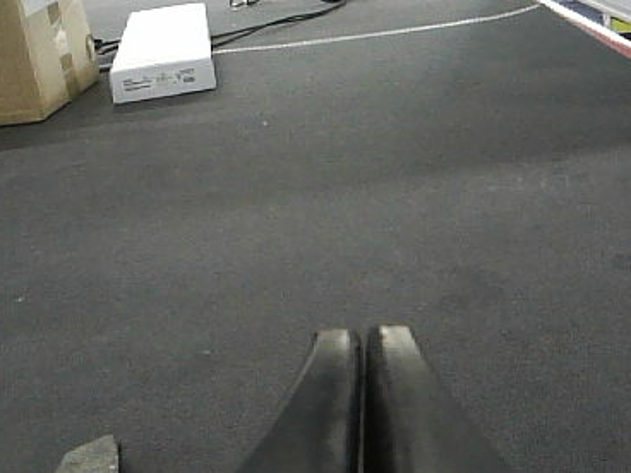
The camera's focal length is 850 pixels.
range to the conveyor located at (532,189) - 0.690 metres.
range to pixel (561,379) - 0.444 metres.
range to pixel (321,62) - 1.256 metres.
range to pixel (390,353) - 0.106 metres.
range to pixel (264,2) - 1.969 metres.
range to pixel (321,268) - 0.607 metres.
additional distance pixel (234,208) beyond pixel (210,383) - 0.252 metres.
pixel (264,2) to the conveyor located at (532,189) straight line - 1.410 metres.
